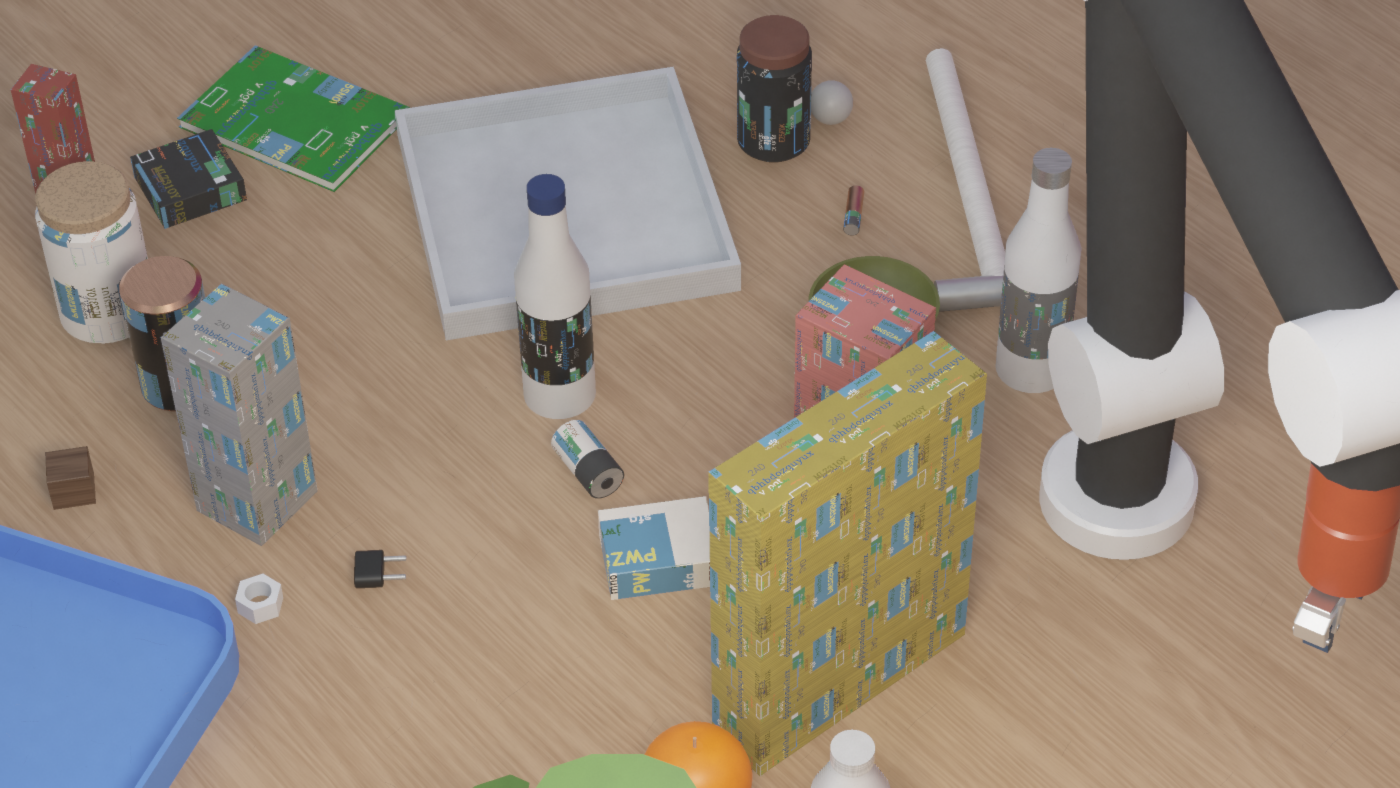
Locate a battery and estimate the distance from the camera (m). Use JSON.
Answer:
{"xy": [853, 210], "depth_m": 2.553}

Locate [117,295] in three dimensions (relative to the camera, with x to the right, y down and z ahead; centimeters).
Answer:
(-48.4, -8.2, 243.1)

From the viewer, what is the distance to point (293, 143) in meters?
2.627

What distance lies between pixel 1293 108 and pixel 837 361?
485 millimetres

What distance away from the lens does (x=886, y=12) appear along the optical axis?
9.061ft

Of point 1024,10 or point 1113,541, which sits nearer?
point 1113,541

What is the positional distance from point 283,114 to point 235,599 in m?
0.574

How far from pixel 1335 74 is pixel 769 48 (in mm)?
548

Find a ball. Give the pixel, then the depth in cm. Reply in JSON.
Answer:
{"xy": [831, 102], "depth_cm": 262.4}

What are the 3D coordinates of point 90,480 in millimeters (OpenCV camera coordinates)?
(-485, 69, 2328)

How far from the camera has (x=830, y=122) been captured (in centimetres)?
263.6

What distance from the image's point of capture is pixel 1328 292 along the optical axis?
5.993 feet

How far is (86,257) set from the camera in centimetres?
239.1

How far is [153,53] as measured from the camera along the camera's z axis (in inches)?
107.62

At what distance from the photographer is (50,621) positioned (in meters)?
2.261

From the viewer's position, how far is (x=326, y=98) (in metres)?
2.669

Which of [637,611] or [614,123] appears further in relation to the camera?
[614,123]

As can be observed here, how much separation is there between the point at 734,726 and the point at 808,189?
24.44 inches

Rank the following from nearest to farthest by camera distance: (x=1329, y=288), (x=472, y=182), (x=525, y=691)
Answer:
(x=1329, y=288), (x=525, y=691), (x=472, y=182)
